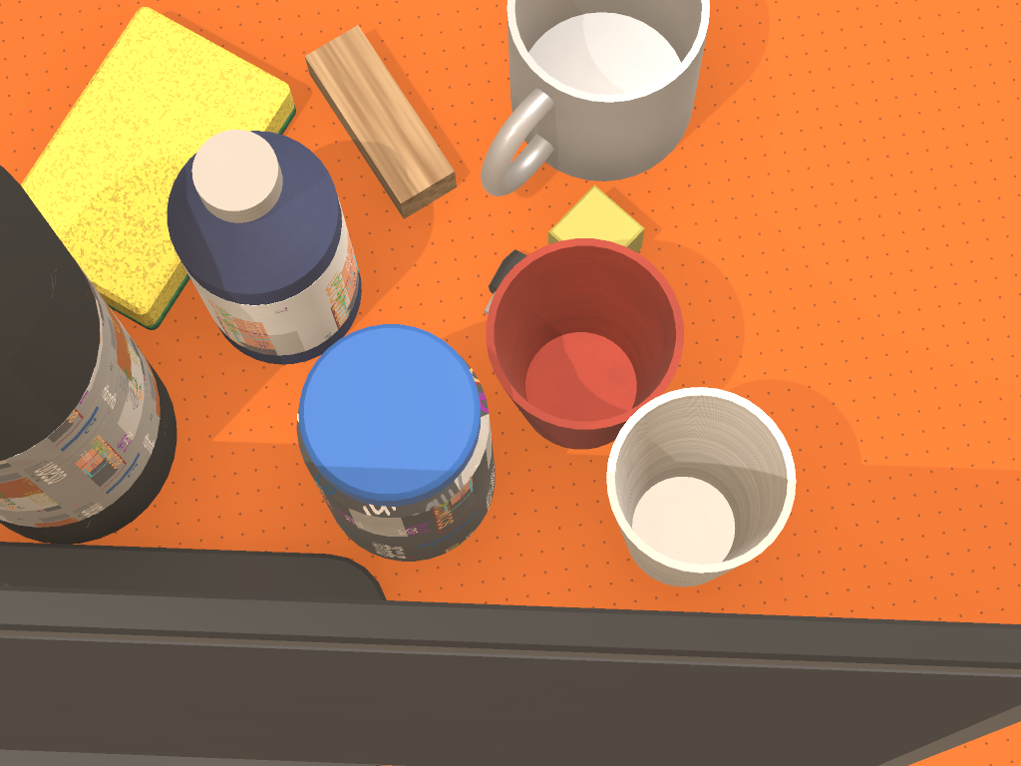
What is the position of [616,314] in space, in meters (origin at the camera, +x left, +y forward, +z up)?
(-0.042, 0.843, 0.027)

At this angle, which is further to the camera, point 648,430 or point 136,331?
point 136,331

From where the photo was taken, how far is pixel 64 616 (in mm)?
381

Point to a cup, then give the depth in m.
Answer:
(699, 484), 0.854 m

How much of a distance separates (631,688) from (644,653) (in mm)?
55

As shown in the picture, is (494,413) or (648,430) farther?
(494,413)

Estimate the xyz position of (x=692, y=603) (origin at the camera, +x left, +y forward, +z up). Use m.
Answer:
(-0.073, 0.846, -0.088)

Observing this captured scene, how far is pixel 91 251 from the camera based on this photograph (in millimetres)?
857

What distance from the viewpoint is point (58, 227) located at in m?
0.86

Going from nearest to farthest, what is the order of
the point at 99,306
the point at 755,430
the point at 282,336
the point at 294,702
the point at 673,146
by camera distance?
the point at 294,702 < the point at 99,306 < the point at 755,430 < the point at 282,336 < the point at 673,146

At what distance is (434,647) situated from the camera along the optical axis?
0.38m

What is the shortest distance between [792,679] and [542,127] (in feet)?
1.57

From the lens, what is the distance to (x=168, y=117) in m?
0.87

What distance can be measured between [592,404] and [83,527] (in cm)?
20.9

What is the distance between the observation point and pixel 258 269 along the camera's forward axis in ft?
2.51

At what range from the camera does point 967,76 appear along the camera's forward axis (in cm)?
89.8

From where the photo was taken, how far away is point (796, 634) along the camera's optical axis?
14.87 inches

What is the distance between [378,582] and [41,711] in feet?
0.99

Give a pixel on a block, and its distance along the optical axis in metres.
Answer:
(381,122), 0.876 metres
